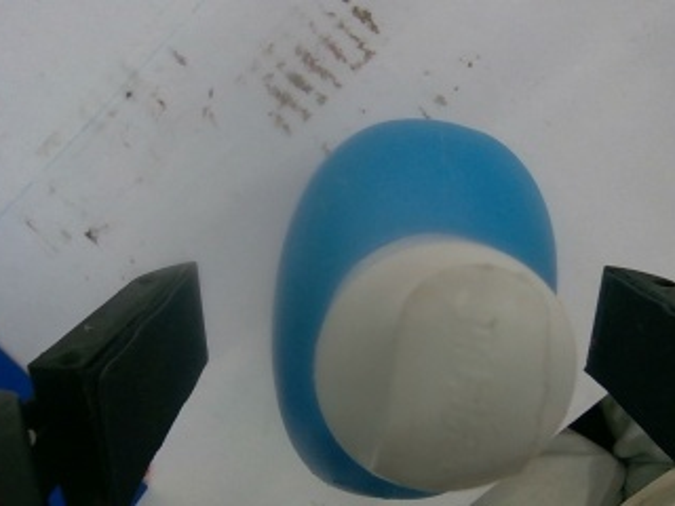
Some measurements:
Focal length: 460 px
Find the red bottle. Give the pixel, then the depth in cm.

not in view

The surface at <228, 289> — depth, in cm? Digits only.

25

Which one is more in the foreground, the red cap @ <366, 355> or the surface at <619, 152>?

not visible

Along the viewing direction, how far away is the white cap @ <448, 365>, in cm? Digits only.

5

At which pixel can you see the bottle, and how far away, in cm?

<420, 317>, 5 centimeters

